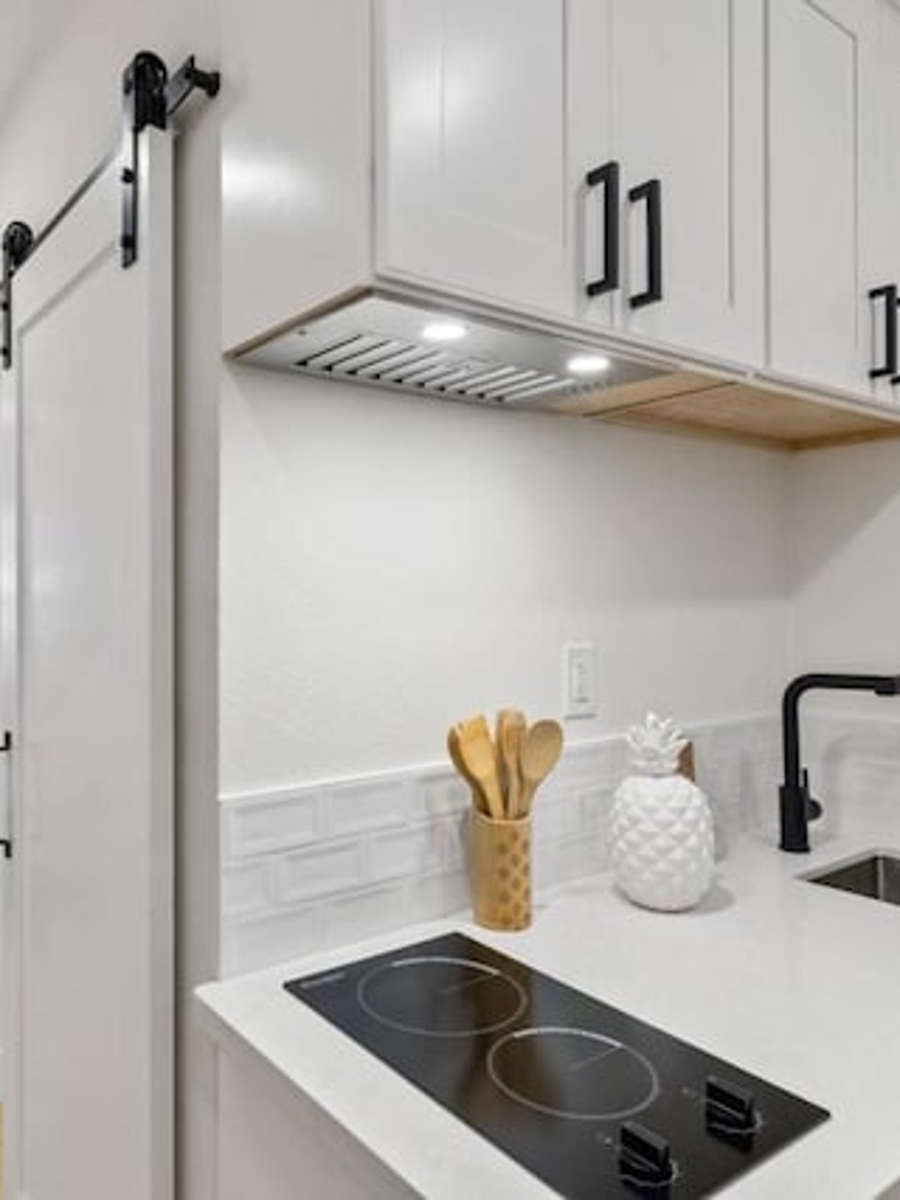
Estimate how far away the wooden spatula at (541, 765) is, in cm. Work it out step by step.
Edge pixels: (550, 718), (527, 813)
Real size across the view ≈ 14.2 cm
Apparent size = √((550 − 527)² + (813 − 718)²) = 98 px
Focal length ≈ 870 px
Depth = focal length × real size ÷ apparent size = 870 × 14.2 ÷ 98 = 126.1 cm
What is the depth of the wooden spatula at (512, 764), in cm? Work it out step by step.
Edge pixels: (511, 709), (512, 818)
Real size across the view ≈ 15.9 cm
Apparent size = √((512 − 511)² + (818 − 709)²) = 109 px
Depth = focal length × real size ÷ apparent size = 870 × 15.9 ÷ 109 = 126.9 cm
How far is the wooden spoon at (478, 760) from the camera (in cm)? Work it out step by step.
Edge pixels: (471, 716), (496, 819)
Real size across the view ≈ 15.2 cm
Apparent size = √((496 − 471)² + (819 − 716)²) = 106 px
Depth = focal length × real size ÷ apparent size = 870 × 15.2 ÷ 106 = 124.8 cm
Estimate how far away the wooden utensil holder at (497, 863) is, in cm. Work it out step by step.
Edge pixels: (500, 818), (502, 931)
Real size across the view ≈ 15.9 cm
Apparent size = √((502 − 500)² + (931 − 818)²) = 113 px
Depth = focal length × real size ÷ apparent size = 870 × 15.9 ÷ 113 = 122.4 cm
